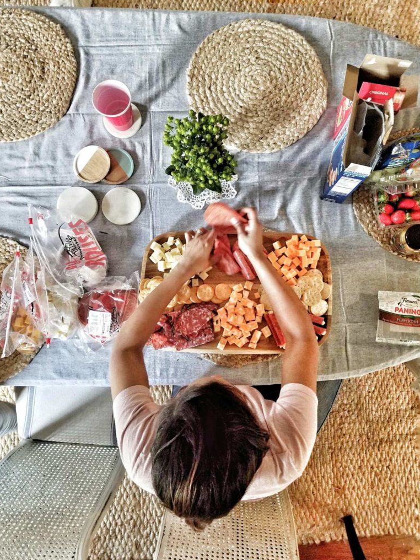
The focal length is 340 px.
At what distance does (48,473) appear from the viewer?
1107 mm

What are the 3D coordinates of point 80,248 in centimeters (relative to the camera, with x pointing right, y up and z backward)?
(-41, 10, -109)

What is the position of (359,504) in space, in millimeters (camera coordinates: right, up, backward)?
(694, -1045, -1591)

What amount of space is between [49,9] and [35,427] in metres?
1.48

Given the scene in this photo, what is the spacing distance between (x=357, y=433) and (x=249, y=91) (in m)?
1.57

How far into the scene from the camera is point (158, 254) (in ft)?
3.65

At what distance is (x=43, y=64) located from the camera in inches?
45.8

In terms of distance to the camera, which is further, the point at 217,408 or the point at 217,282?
the point at 217,282

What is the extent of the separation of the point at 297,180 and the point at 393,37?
0.60 metres

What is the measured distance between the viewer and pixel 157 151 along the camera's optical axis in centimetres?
119

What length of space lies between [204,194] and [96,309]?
516 mm

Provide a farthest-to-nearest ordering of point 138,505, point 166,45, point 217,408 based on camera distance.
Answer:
point 138,505 → point 166,45 → point 217,408

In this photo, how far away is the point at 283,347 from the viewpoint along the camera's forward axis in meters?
1.05

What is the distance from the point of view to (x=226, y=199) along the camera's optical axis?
1174 mm

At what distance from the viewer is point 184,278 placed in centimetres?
102

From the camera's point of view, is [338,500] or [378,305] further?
[338,500]

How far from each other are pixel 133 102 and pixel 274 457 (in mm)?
1188

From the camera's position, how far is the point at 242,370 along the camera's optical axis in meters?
1.12

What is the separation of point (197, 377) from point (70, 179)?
802mm

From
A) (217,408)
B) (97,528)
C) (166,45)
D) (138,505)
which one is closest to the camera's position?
(217,408)

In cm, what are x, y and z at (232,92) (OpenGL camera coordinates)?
(7, 62, -113)

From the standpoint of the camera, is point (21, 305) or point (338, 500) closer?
point (21, 305)

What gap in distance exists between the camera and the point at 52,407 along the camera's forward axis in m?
1.25
